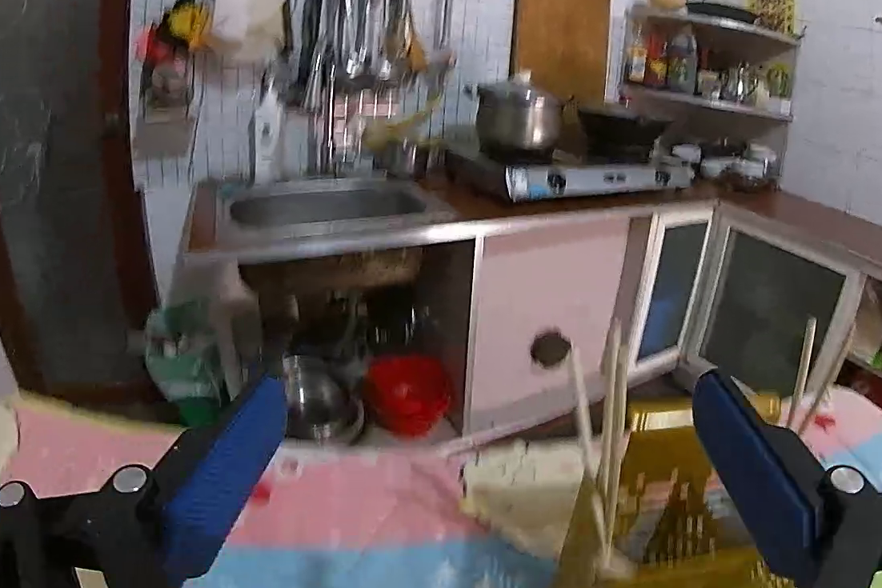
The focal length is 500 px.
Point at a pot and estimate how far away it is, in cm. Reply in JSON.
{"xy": [520, 117], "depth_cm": 126.1}
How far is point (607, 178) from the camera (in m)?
1.320
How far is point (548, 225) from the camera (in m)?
1.153
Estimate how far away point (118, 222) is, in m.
1.148
